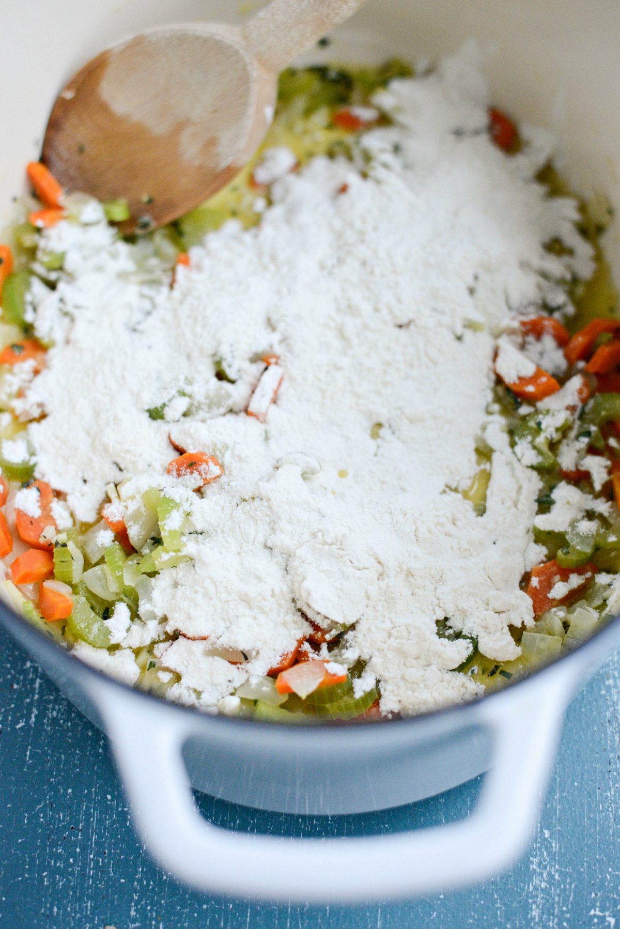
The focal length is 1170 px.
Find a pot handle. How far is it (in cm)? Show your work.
Pixel: (353, 855)
Endpoints: (138, 821), (539, 803)
Apparent size = sqrt((539 - 138)**2 + (821 - 803)**2) = 401 px
Actual size ~ 9.7 cm
Distance = focal length * actual size / apparent size = 1170 * 9.7 / 401 = 28.3 cm
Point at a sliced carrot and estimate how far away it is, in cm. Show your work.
Pixel: (307, 678)
Endpoints: (275, 683), (346, 674)
Apparent size = sqrt((346 - 275)**2 + (683 - 674)**2) = 72 px
Actual size ~ 2.1 cm
Distance = focal length * actual size / apparent size = 1170 * 2.1 / 72 = 34.1 cm
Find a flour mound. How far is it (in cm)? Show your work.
Pixel: (340, 399)
Endpoints: (210, 705), (466, 50)
Apparent size = sqrt((466 - 210)**2 + (705 - 50)**2) = 703 px
Actual size ~ 23.0 cm
Distance = focal length * actual size / apparent size = 1170 * 23.0 / 703 = 38.3 cm
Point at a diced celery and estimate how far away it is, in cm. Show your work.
Pixel: (347, 706)
Endpoints: (317, 714), (378, 697)
Apparent size = sqrt((378 - 317)**2 + (714 - 697)**2) = 63 px
Actual size ~ 1.8 cm
Distance = focal length * actual size / apparent size = 1170 * 1.8 / 63 = 33.4 cm
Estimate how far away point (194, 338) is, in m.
0.388
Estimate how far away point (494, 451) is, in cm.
37.8
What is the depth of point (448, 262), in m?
0.397
